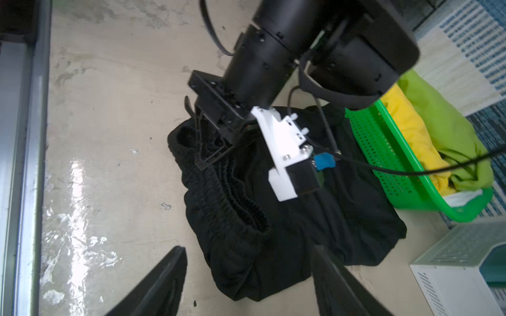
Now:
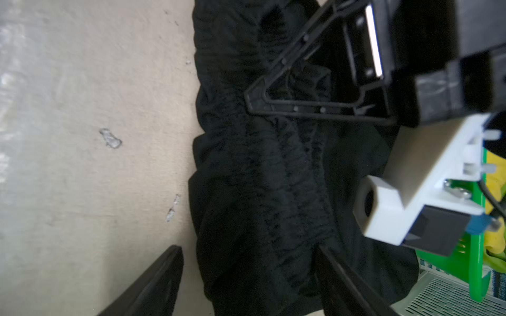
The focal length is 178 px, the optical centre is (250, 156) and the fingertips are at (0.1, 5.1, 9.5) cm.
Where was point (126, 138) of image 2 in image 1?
[172, 203]
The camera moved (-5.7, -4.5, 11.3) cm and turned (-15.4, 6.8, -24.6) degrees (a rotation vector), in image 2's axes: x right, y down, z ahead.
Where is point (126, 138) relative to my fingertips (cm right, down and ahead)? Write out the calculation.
Match in image 1: (172, 203)
Lens distortion: small, but non-square pixels can throw off triangulation
Estimated depth ~ 9.9 cm
Right of the camera = (x - centre x) * depth / focal length = (126 - 250) * 9.9 / 178 = -6.9 cm
Down from the camera = (y - centre y) * depth / focal length = (138 - 156) * 9.9 / 178 = -1.0 cm
Offset = (right, down, depth) - fingertips = (-6.9, -1.0, 9.9) - (0.1, 5.1, 9.5) = (-7.0, -6.1, 0.4) cm
Would closing now pinch that exact spot? no
